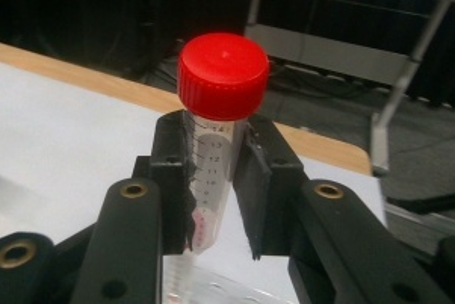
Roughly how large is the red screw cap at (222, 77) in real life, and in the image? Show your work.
Real size ≈ 1.7 cm
Edges: (179, 77), (266, 77)
Apparent size = 266 - 179 = 87 px
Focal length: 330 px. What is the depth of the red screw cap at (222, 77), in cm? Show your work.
Distance from the camera = focal length · real size / apparent size = 330 · 1.7 / 87 = 6.4 cm
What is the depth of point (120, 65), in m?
1.750
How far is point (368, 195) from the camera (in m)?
0.387
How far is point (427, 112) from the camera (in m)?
1.872
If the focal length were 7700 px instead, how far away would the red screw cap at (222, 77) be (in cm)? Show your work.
Distance from the camera = focal length · real size / apparent size = 7700 · 1.7 / 87 = 150.5 cm
